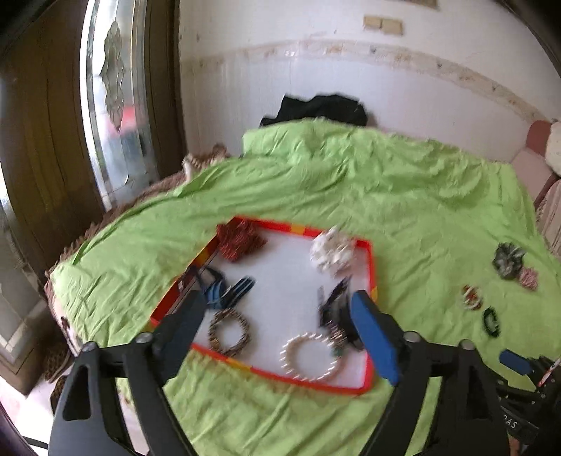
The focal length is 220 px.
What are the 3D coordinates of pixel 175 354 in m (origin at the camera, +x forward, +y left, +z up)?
(0.070, 0.042, -0.048)

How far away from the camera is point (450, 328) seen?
0.227 m

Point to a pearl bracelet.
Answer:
[310, 356]

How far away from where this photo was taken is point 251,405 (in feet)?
0.550

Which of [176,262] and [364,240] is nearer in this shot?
[176,262]

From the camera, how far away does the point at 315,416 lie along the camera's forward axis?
15.7cm

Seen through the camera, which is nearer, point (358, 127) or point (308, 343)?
point (308, 343)

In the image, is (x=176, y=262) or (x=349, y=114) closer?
(x=176, y=262)

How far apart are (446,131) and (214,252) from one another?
1.004 metres

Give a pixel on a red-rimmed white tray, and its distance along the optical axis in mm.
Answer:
[370,267], 323 mm

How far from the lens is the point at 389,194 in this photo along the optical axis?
1.796 feet

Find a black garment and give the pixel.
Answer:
(315, 108)

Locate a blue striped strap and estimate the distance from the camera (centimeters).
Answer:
(226, 297), 26.8 centimeters

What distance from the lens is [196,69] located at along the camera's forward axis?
35.16 inches

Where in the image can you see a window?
[115,105]

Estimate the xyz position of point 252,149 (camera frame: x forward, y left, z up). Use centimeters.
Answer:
(73.6, 9.5, 31.0)

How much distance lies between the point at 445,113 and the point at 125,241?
1.185 m

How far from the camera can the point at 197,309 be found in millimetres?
99

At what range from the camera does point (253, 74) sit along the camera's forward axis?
0.831 meters

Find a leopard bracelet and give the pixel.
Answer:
(230, 331)

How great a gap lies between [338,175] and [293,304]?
0.457 m

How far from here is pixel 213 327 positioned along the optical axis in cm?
23.9

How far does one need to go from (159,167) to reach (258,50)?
2.579ft
